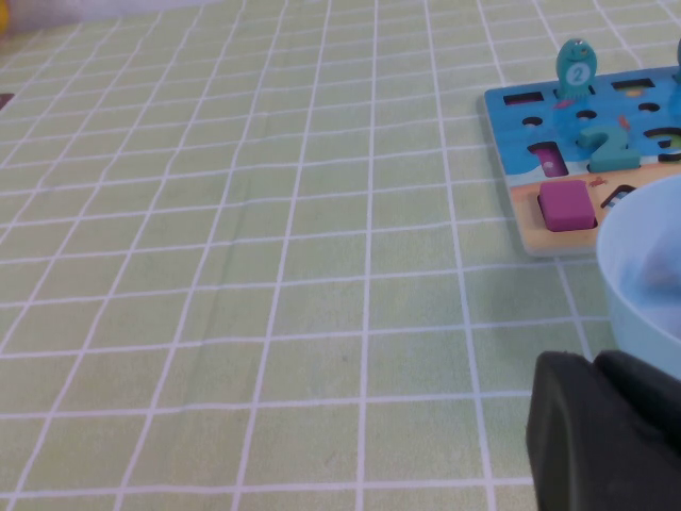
What depth would a depth sensor at the camera report for the teal arch-topped peg @ x=576, y=64? 0.414 m
Which of the light blue bowl @ x=649, y=212 and the board @ x=634, y=105 is at the greater distance from the camera? The board
The teal arch-topped peg @ x=576, y=64 — real length? 0.037 m
